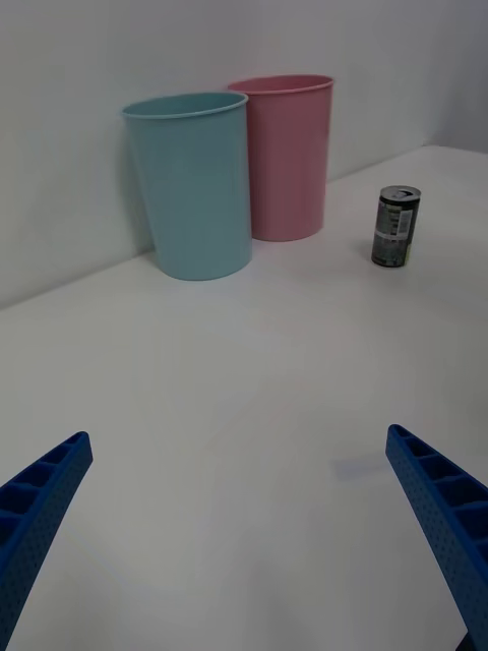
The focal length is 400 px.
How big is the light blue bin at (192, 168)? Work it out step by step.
Physical size ≈ 25.8 cm
Opposite edges: (184, 95), (189, 279)
Size in the image = √((189 - 184)² + (279 - 95)²) = 184 px
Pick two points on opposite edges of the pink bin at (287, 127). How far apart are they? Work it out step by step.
Physical size ≈ 26.0 cm
Opposite edges: (280, 76), (294, 239)
Size in the image = √((294 - 280)² + (239 - 76)²) = 164 px
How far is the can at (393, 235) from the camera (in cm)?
52.7
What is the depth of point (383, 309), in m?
0.483
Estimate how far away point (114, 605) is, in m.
0.242
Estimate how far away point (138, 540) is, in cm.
27.3
